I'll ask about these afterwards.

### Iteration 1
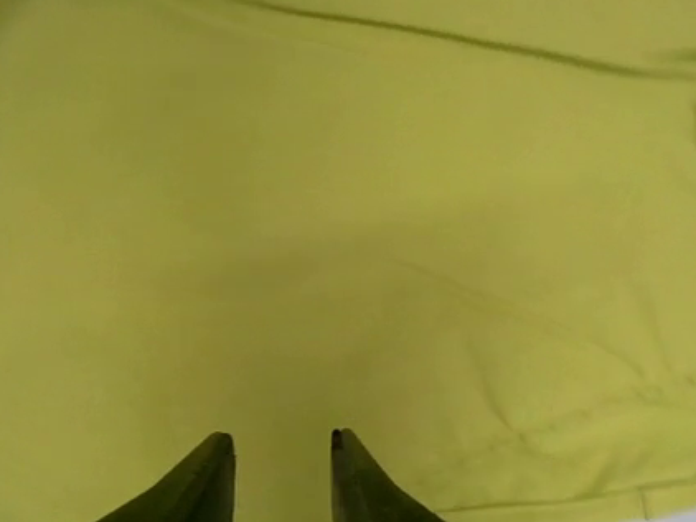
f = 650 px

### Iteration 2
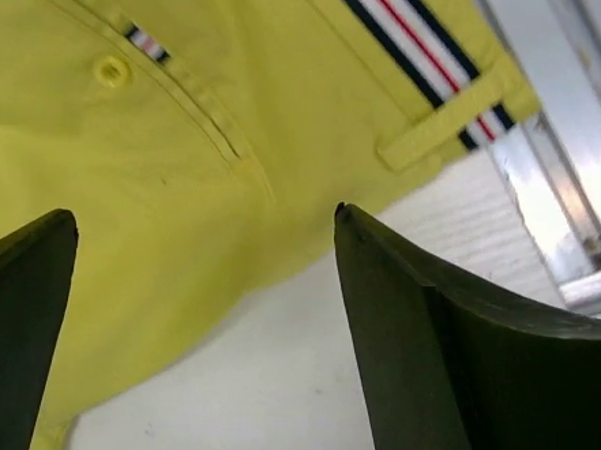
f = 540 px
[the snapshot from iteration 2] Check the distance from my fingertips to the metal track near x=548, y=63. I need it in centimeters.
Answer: 15.7 centimetres
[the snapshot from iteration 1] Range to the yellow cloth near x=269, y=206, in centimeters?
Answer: 21.3 centimetres
